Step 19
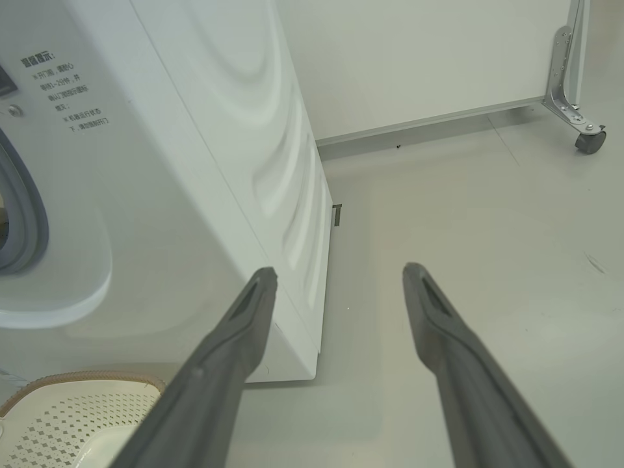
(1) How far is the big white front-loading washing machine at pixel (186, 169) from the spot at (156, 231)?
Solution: 6.4 cm
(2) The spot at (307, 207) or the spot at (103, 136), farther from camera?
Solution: the spot at (307, 207)
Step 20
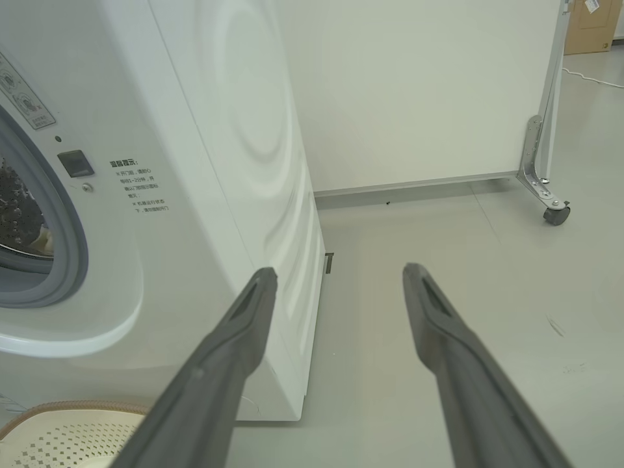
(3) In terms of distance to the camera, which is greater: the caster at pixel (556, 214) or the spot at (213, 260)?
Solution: the caster at pixel (556, 214)
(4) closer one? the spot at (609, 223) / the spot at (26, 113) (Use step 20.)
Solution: the spot at (26, 113)
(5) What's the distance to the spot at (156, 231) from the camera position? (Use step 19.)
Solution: 27.6 cm
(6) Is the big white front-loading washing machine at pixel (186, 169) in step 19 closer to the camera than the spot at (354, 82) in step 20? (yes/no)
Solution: yes
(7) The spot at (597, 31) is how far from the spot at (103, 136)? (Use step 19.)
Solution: 175.1 cm
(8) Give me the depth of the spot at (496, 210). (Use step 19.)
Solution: 62.9 cm
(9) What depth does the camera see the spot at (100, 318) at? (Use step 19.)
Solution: 39.1 cm
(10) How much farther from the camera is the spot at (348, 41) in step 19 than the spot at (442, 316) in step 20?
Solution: 63.3 cm
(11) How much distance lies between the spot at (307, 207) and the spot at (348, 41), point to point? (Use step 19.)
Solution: 43.7 cm
